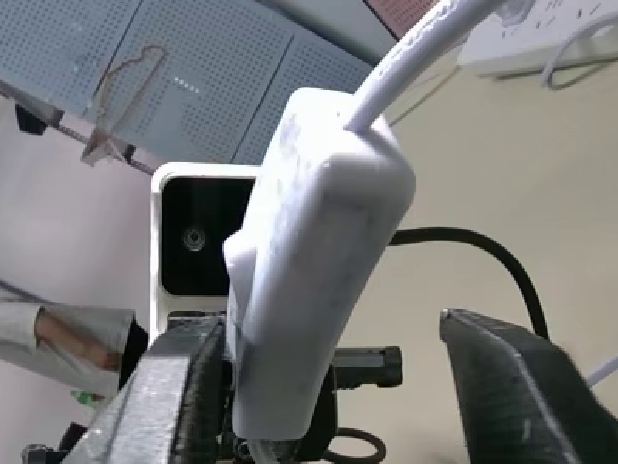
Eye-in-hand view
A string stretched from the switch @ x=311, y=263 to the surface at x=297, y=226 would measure 0.006 m.
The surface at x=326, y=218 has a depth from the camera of 0.073 m.
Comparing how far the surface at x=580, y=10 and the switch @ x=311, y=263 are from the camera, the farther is the surface at x=580, y=10.
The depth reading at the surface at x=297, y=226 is 0.074 m.
